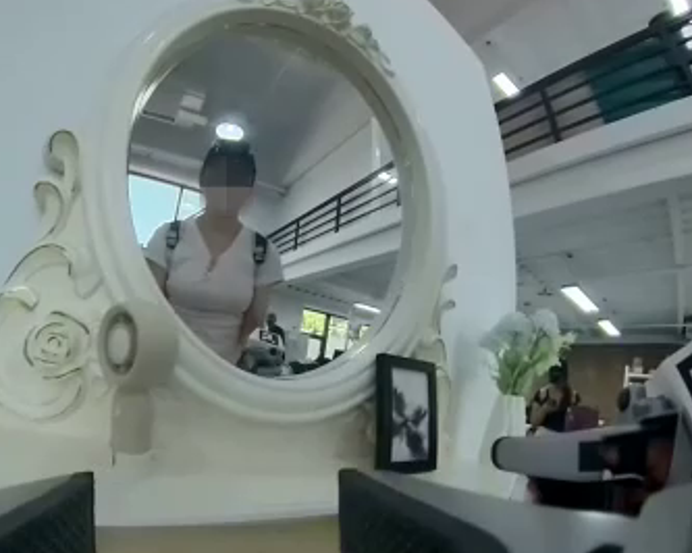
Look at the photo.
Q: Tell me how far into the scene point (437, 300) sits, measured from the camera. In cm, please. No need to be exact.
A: About 54 centimeters
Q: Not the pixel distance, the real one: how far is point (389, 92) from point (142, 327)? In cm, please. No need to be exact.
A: About 59 centimeters
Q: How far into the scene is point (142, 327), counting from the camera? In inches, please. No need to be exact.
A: About 8 inches
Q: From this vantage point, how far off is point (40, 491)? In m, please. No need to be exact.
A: About 0.04 meters
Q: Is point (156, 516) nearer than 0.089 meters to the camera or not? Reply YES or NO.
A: NO
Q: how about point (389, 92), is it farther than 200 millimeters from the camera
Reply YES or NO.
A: YES
